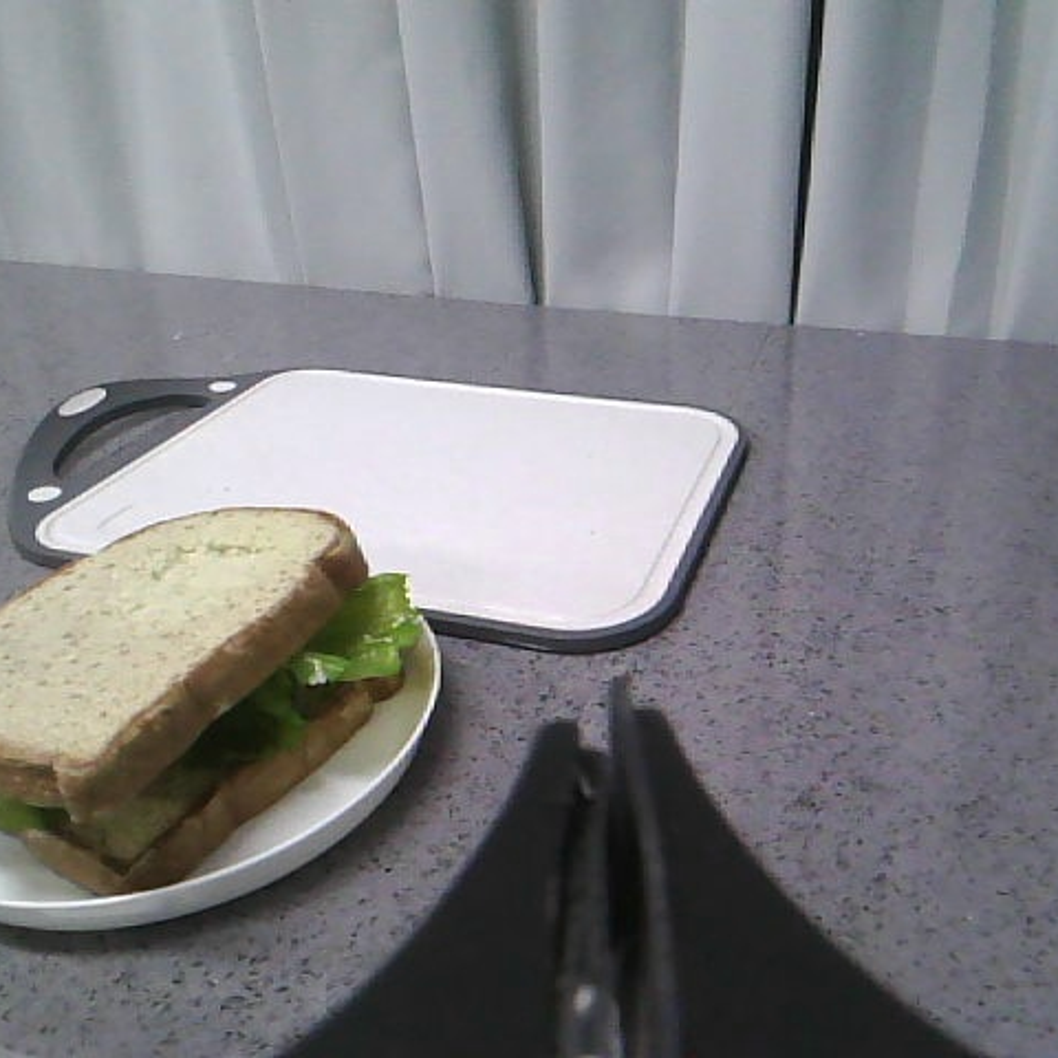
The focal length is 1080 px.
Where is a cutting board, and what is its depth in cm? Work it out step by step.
Position in the image: (543, 519)
Edges: (18, 465), (707, 537)
Size in the image = √((707 - 18)² + (537 - 465)²) = 693 px
Real size ≈ 35.8 cm
Distance = focal length × real size / size in the image = 1080 × 35.8 / 693 = 55.8 cm
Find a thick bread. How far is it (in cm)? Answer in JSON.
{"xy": [73, 695], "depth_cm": 30.6}
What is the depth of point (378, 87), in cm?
79.2
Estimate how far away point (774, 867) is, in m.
0.329
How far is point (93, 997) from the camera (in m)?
0.294
